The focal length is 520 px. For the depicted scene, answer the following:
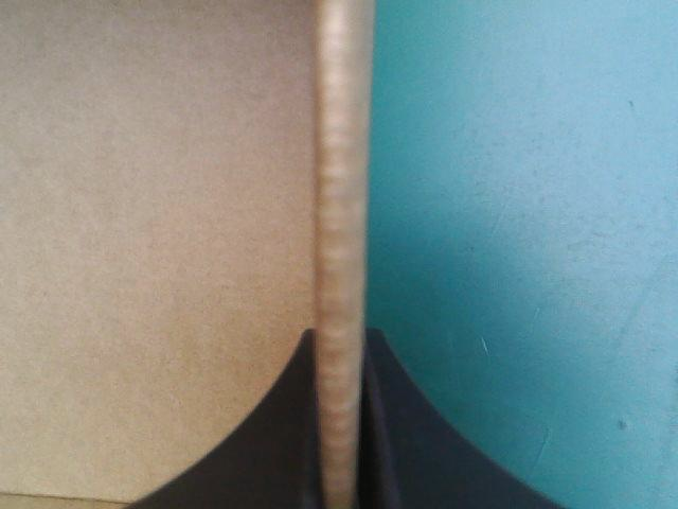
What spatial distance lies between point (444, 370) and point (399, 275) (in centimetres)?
6.2

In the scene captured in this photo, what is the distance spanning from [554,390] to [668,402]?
0.173ft

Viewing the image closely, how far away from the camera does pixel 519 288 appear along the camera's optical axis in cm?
29.7

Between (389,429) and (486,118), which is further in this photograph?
(486,118)

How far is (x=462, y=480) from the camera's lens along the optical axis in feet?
0.214

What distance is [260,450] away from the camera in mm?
72

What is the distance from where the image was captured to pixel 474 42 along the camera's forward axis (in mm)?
329

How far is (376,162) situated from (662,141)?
0.522ft

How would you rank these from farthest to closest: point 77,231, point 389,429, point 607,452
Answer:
point 607,452, point 77,231, point 389,429

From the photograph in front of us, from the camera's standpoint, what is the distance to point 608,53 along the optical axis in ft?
0.977

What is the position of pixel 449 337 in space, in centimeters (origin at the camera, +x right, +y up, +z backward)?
(6.5, -6.3, -30.7)

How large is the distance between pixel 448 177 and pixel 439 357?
0.356ft

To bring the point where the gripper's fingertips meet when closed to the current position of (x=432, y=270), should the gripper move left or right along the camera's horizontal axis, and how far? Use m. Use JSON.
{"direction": "right", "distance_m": 0.056}

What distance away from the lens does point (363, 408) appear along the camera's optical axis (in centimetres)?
9.2

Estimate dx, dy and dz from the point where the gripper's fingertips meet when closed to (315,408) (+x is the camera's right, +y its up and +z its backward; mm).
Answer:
(-5, 3, 37)

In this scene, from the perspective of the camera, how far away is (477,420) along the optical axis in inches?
11.59

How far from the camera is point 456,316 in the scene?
0.307 metres

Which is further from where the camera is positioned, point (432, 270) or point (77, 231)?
point (432, 270)

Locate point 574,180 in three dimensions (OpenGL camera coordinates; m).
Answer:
(0.132, 0.027, -0.295)

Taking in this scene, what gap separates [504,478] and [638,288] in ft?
0.817

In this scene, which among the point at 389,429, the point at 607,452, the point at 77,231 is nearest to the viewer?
the point at 389,429

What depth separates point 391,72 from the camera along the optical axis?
0.347m

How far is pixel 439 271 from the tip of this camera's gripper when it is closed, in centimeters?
20.2

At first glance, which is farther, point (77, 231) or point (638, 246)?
point (638, 246)

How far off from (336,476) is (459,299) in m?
0.227

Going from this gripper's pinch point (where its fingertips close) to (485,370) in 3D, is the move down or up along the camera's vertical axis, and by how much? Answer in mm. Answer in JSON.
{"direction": "down", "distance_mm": 47}

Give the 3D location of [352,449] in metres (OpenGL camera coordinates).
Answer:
(0.003, -0.039, -0.093)
